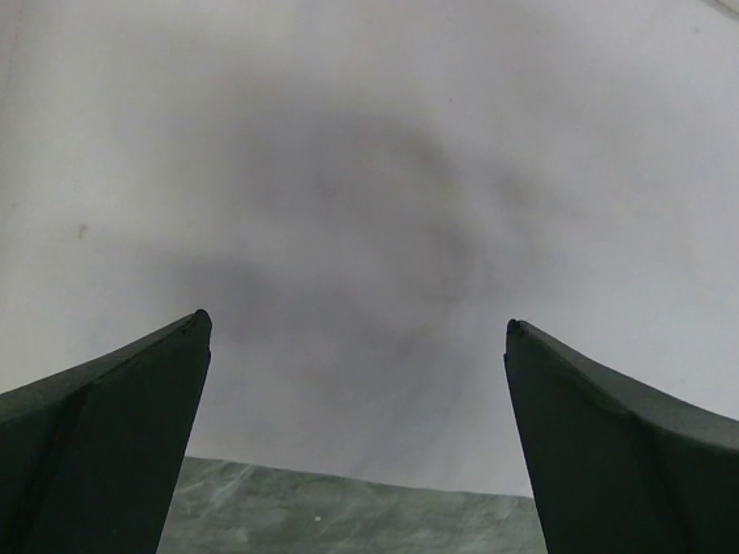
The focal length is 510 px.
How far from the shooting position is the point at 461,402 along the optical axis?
0.757 ft

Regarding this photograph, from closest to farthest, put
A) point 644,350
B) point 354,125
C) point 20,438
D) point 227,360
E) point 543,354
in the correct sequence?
point 20,438, point 543,354, point 354,125, point 227,360, point 644,350

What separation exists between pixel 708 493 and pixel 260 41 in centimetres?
16.6

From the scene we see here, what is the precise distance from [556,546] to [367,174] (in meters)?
0.130

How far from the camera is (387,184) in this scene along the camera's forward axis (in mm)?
190

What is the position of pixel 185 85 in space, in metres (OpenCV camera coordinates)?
(-0.060, -0.062, 0.165)

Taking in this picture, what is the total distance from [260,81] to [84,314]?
0.337 feet

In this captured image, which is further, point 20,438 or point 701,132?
point 701,132

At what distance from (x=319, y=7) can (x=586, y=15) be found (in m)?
0.099

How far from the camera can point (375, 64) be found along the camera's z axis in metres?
0.176

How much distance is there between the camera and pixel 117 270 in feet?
0.589

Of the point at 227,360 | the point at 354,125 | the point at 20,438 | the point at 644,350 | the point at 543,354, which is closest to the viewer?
the point at 20,438

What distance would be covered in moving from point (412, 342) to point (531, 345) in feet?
0.303

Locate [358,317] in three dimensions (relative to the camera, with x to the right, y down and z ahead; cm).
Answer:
(-0.4, 1.6, 20.6)

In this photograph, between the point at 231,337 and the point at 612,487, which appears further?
the point at 231,337

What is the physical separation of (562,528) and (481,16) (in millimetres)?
161

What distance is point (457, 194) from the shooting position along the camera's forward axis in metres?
0.197

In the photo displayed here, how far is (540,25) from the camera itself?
18.3 cm

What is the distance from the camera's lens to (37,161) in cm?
16.3

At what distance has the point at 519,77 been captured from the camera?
18.8 cm

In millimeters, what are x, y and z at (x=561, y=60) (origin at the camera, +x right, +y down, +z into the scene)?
(72, -81, 189)

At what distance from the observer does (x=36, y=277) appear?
175 mm
